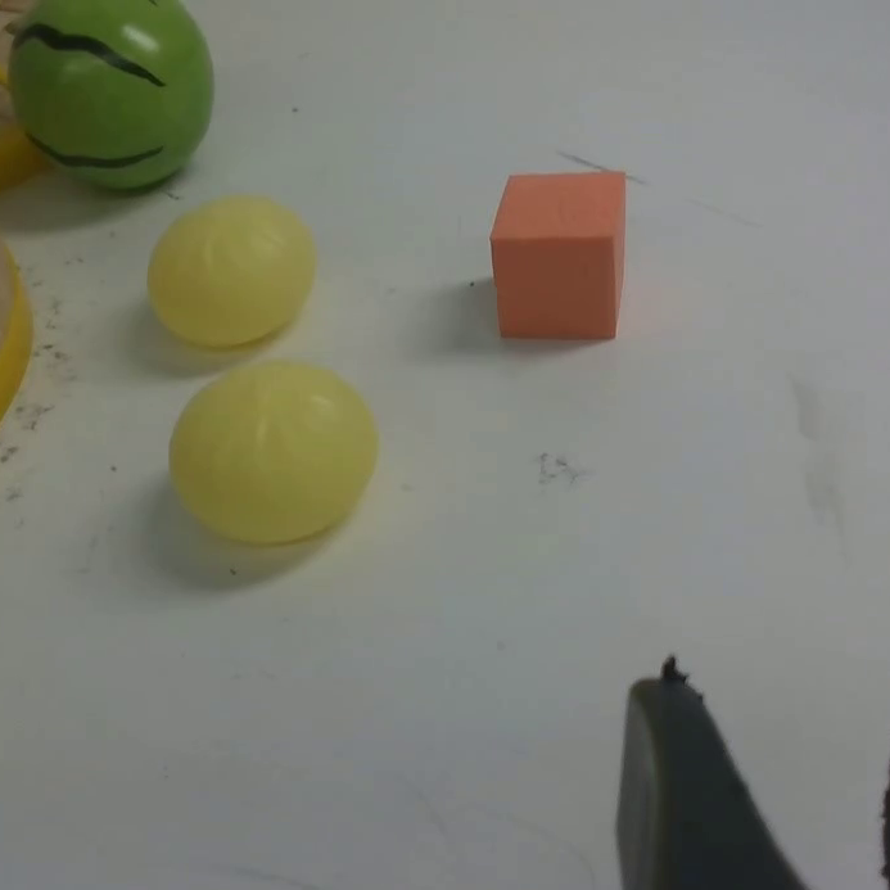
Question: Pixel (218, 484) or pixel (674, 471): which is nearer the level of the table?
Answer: pixel (674, 471)

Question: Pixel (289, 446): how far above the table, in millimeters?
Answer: 30

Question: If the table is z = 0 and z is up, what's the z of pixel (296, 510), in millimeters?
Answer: 17

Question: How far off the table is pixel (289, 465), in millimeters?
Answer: 27

